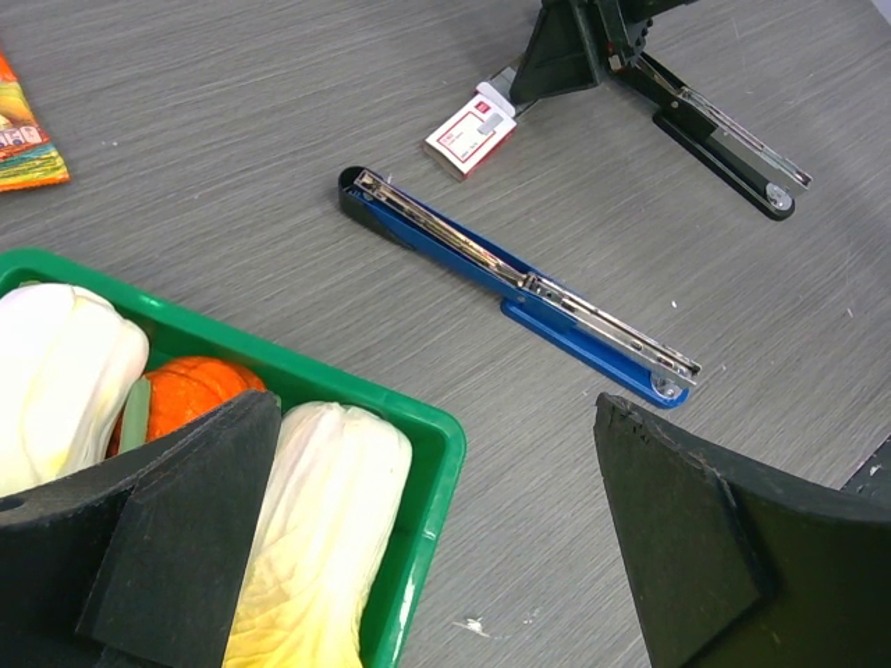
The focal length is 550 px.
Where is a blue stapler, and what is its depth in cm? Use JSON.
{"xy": [549, 309], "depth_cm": 37.2}
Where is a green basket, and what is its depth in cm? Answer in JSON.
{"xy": [177, 333], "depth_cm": 26.9}
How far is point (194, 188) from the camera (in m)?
0.35
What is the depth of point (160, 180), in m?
0.35
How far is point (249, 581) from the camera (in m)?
0.23
